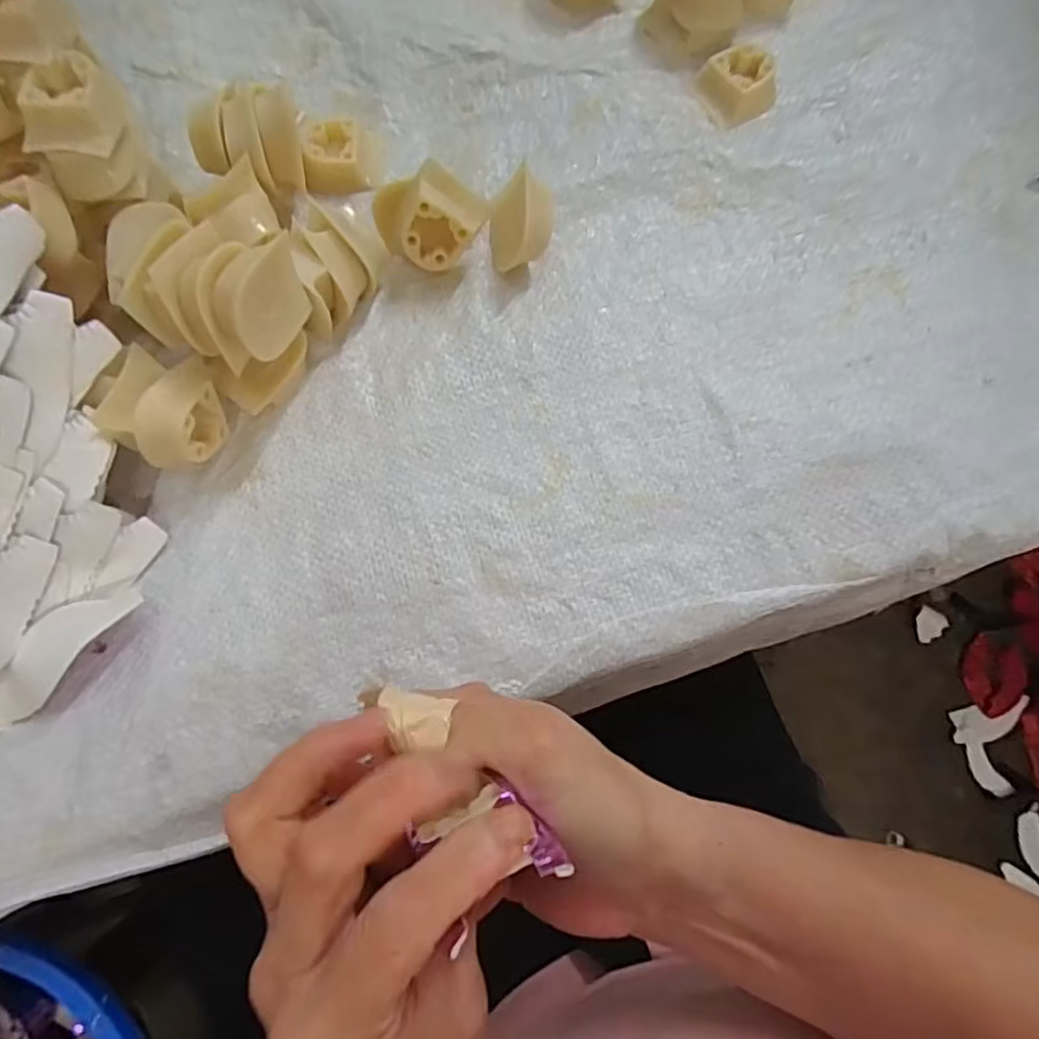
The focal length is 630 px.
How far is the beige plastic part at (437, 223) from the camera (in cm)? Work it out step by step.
Edge pixels: (377, 191), (461, 258)
Real size ≈ 5.3 cm
Size in pixels = √((461 − 377)² + (258 − 191)²) = 107 px
Distance = focal length × real size ÷ size in pixels = 630 × 5.3 ÷ 107 = 31.2 cm
